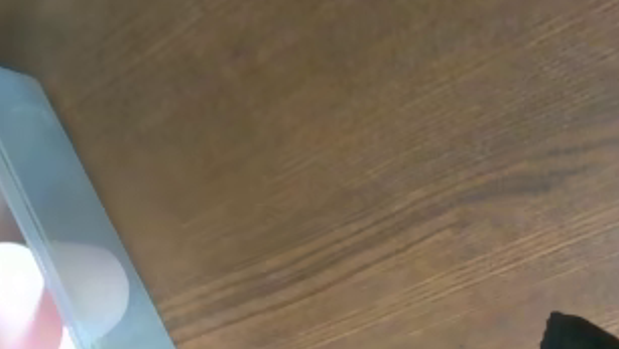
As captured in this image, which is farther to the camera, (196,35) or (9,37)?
(9,37)

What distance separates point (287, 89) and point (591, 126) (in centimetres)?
15.6

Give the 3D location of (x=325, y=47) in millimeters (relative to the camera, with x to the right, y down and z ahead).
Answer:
(8, -73, 379)

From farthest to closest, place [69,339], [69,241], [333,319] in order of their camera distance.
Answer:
[333,319] → [69,241] → [69,339]

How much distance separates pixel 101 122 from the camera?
423 millimetres

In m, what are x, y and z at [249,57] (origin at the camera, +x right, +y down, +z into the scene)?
(-0.037, -0.071, 0.392)

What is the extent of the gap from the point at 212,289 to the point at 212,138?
0.302 feet

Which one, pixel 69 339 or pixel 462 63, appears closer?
pixel 69 339

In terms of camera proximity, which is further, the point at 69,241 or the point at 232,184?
the point at 232,184

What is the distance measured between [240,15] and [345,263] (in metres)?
0.159

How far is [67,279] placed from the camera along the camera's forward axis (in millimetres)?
333

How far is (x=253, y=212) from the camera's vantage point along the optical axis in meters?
0.394

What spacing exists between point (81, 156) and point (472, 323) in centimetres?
25.9

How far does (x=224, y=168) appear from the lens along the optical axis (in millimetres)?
398

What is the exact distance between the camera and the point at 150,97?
0.412 meters

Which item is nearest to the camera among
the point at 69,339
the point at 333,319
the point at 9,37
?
the point at 69,339

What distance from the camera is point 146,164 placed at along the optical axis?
0.414m

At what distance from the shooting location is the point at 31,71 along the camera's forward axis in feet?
1.439

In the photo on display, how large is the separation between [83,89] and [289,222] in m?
0.169

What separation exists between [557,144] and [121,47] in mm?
263

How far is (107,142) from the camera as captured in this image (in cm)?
42.1

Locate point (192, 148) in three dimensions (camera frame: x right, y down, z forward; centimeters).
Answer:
(-7.4, -1.6, 40.4)

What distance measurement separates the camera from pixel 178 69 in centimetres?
40.6
